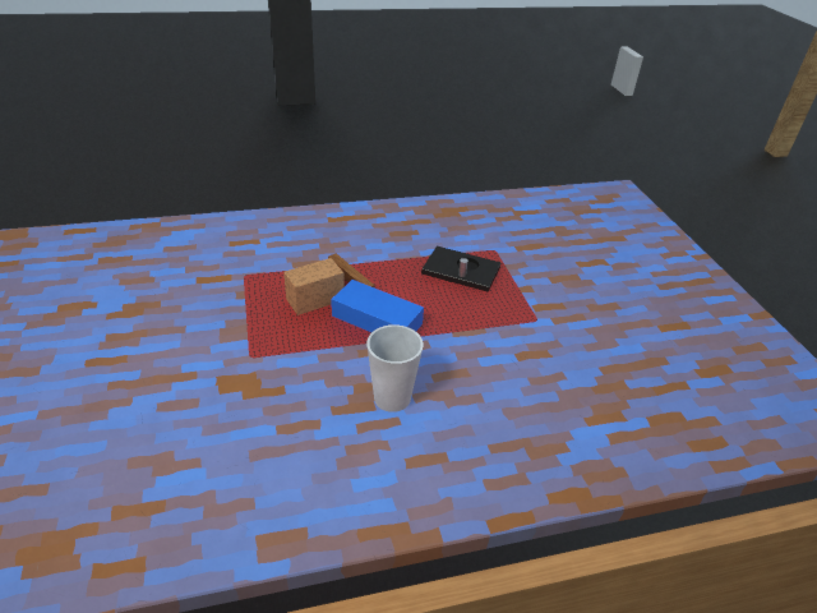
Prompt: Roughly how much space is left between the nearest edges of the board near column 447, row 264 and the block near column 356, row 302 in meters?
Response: 0.114m

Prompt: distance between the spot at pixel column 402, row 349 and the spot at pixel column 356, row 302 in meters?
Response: 0.153m

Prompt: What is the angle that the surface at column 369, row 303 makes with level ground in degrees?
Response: 0 deg

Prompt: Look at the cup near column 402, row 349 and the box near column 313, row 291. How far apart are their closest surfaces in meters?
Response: 0.185m

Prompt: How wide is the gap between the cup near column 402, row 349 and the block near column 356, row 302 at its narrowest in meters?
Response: 0.075m

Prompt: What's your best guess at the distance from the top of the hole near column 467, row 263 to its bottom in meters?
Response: 0.008m

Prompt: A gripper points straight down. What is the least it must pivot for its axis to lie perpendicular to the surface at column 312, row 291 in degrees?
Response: 90 deg

